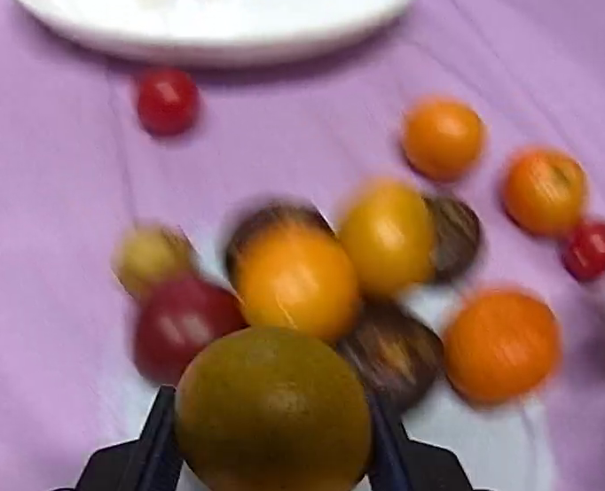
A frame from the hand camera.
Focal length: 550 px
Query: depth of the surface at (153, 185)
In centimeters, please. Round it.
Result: 22 centimeters
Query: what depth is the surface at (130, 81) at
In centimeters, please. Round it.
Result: 25 centimeters
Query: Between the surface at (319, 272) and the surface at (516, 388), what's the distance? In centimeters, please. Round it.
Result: 8 centimeters
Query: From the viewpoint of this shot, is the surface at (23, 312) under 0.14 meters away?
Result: no
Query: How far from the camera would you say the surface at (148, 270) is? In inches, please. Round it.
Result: 7 inches
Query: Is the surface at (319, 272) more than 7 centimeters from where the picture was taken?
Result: yes
